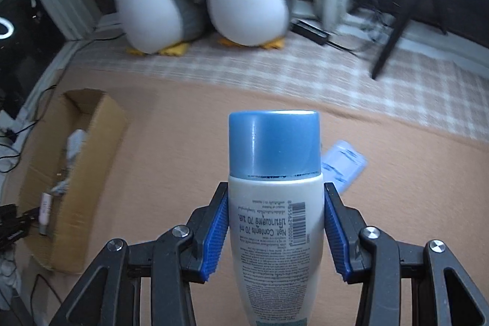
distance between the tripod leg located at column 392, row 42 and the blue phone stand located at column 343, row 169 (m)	0.171
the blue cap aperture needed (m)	0.028
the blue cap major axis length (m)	0.040
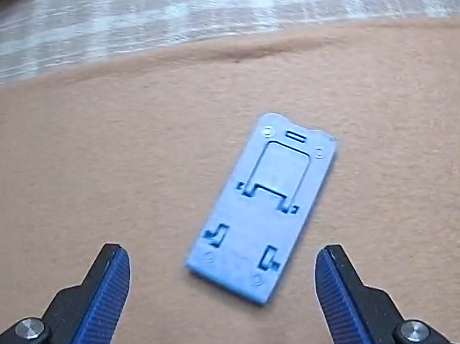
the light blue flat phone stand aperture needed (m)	0.037
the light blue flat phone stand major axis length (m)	0.077
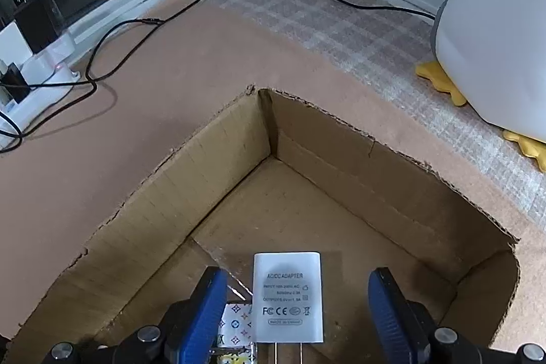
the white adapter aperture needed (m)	0.034
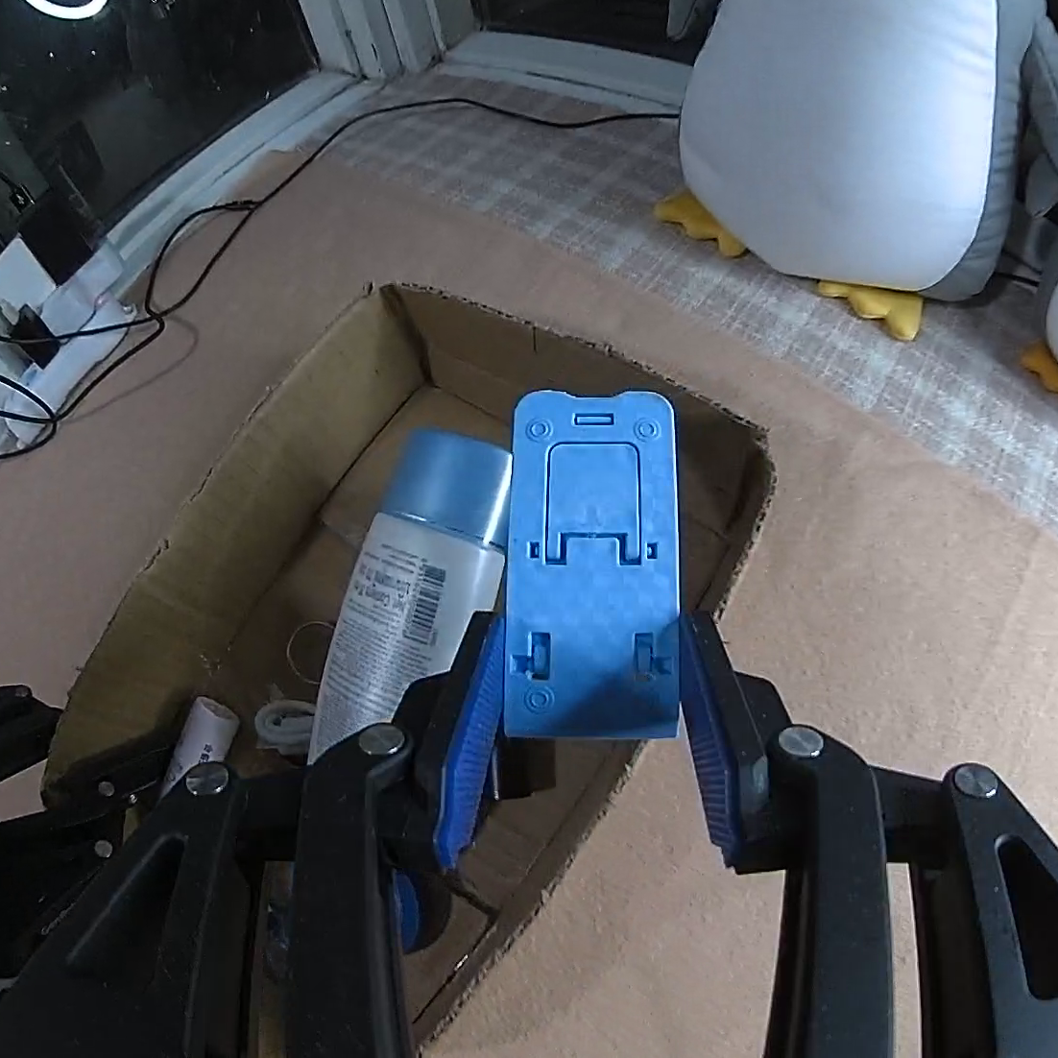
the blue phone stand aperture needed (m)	0.036
